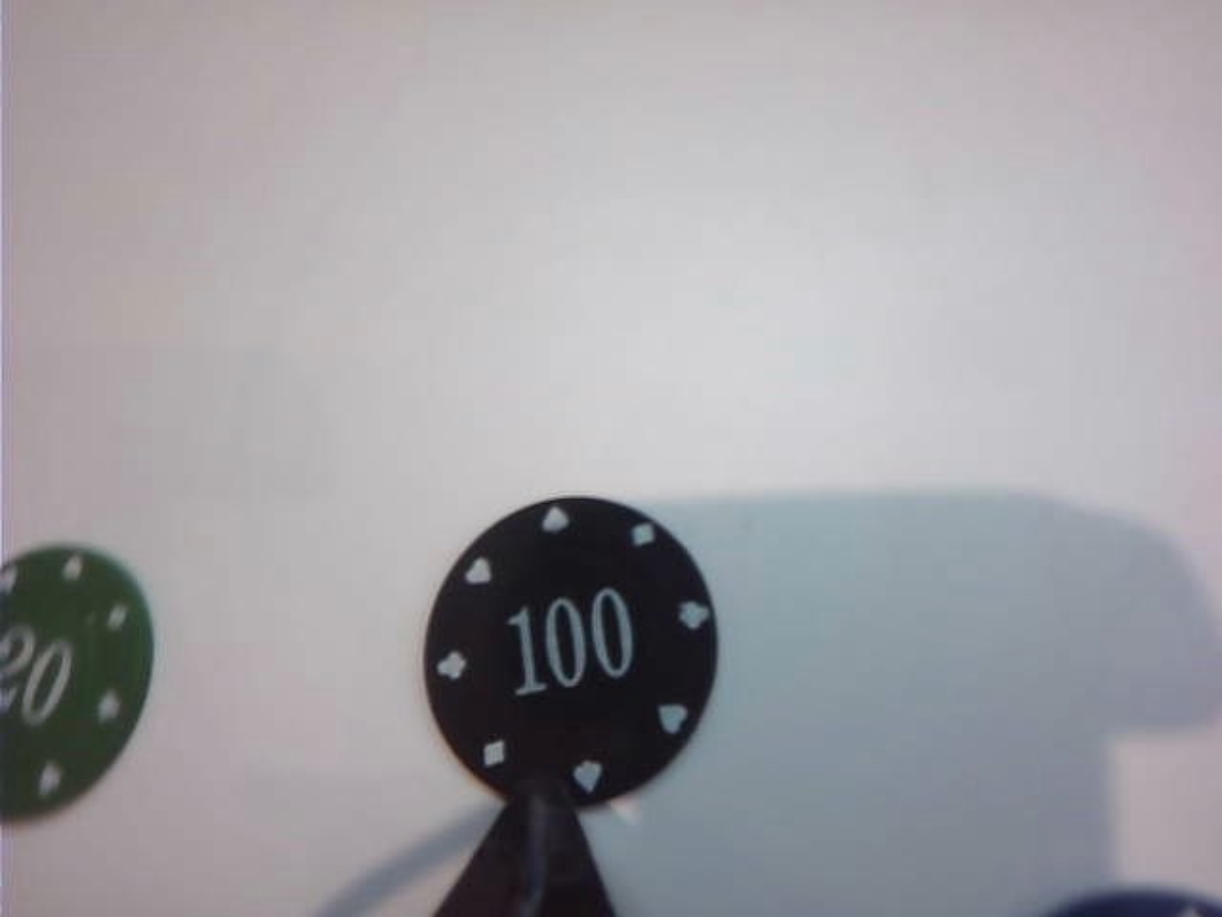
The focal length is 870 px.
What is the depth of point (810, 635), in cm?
10.4
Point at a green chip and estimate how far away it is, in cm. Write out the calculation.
Location: (60, 681)
Endpoints: (77, 547), (77, 799)
Apparent size = 799 - 547 = 252 px
Actual size: about 3.7 cm
Depth = focal length * actual size / apparent size = 870 * 3.7 / 252 = 12.8 cm
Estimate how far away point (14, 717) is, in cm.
12.6
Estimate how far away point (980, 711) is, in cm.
9.7
